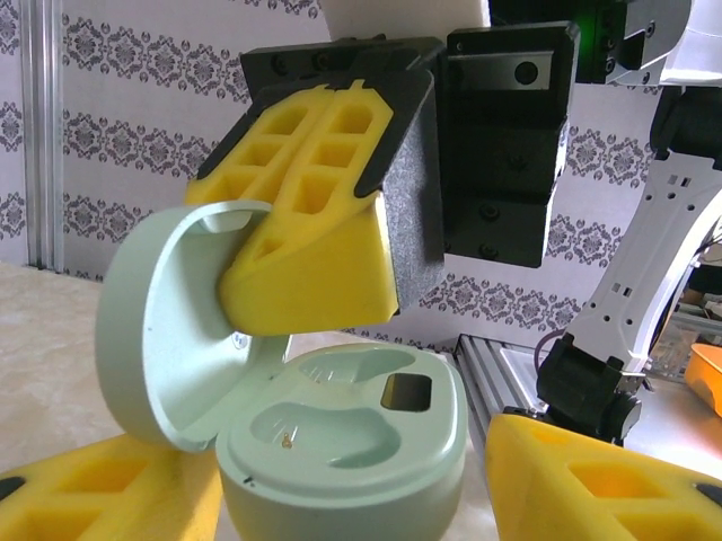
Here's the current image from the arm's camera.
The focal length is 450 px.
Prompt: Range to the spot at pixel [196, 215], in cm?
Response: around 7.2 centimetres

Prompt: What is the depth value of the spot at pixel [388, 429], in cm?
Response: around 6.9 centimetres

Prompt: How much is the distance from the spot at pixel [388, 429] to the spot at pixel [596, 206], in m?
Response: around 0.745 metres

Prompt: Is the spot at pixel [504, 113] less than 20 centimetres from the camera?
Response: yes

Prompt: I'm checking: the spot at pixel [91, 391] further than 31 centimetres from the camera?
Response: yes

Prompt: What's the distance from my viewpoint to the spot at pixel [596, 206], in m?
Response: around 0.697 metres

